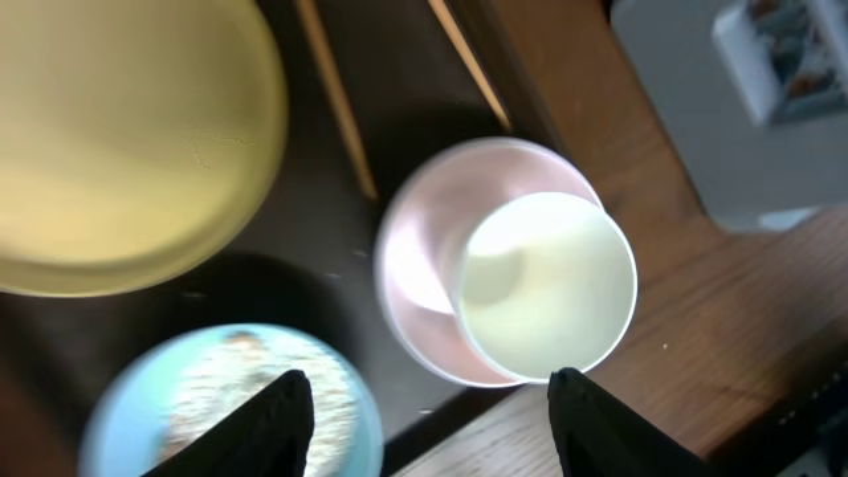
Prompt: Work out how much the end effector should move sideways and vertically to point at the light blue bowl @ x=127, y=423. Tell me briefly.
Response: Jog 13.8 cm to the left and 9.1 cm down.

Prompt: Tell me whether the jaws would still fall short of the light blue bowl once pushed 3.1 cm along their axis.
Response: yes

